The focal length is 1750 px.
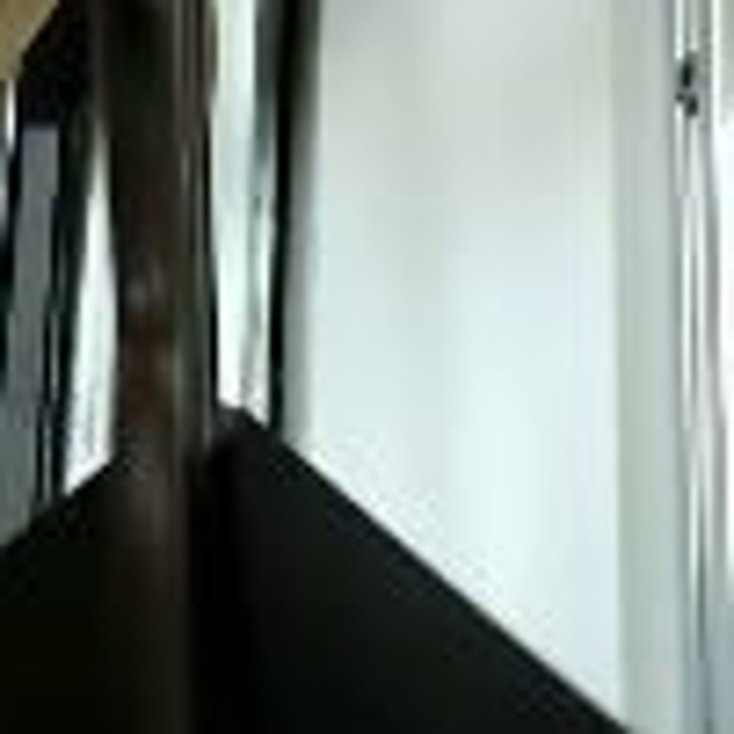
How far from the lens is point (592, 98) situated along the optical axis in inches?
13.67

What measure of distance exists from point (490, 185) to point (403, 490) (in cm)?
6.1

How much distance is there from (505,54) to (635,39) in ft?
0.093

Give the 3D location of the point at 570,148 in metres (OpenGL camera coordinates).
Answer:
(0.039, 0.042, -0.344)

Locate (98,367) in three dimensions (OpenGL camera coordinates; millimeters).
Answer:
(-48, 0, -314)

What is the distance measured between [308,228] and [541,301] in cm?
4.7

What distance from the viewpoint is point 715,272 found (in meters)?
0.336

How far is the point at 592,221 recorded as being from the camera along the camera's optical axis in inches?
13.48

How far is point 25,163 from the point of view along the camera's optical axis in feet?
1.034

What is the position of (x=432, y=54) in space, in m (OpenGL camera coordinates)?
(0.013, 0.060, -0.338)

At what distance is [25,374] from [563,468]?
101 millimetres

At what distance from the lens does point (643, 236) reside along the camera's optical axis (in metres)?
0.345

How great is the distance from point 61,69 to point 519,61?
0.294 feet

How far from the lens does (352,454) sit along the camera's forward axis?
0.320m

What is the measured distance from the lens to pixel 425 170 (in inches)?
13.13

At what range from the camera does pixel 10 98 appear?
1.035ft

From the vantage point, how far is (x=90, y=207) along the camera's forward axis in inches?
12.52

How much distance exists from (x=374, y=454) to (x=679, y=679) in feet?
0.221
